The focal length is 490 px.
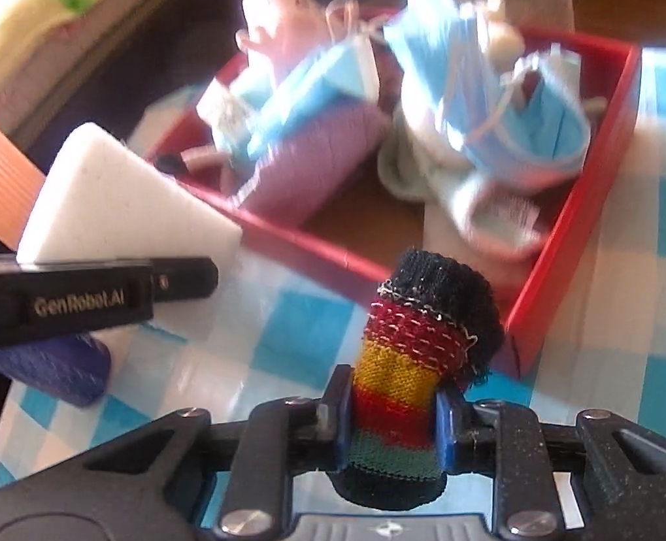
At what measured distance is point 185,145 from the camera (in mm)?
333

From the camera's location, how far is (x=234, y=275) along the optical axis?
323mm

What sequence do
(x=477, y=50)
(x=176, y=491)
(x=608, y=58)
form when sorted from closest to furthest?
(x=176, y=491) → (x=477, y=50) → (x=608, y=58)

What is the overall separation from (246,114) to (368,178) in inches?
3.47

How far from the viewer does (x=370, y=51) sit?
0.273 meters

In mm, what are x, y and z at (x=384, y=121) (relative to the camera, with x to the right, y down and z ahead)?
(28, -83, 264)

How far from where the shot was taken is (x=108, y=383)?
12.63 inches

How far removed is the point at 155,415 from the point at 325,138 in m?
0.202

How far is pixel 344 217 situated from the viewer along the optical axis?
0.981 feet

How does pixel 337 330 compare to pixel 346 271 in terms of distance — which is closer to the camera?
pixel 346 271

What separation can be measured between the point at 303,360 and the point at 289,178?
0.101 metres

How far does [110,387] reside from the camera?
318 millimetres

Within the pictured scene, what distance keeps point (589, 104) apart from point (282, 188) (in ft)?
0.508

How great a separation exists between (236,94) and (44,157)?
356 millimetres

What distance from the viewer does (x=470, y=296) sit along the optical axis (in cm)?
12.0

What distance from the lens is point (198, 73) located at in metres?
0.636

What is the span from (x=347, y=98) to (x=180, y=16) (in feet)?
1.519

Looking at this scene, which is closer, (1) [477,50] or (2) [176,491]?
(2) [176,491]

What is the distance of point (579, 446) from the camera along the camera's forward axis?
7.9 cm

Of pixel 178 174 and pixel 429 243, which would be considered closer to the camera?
pixel 429 243

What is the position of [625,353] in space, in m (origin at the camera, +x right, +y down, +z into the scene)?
(0.138, 0.041, 0.201)

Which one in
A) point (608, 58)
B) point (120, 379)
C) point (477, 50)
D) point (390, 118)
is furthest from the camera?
point (120, 379)

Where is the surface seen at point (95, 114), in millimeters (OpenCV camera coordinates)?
(-302, -191, 539)
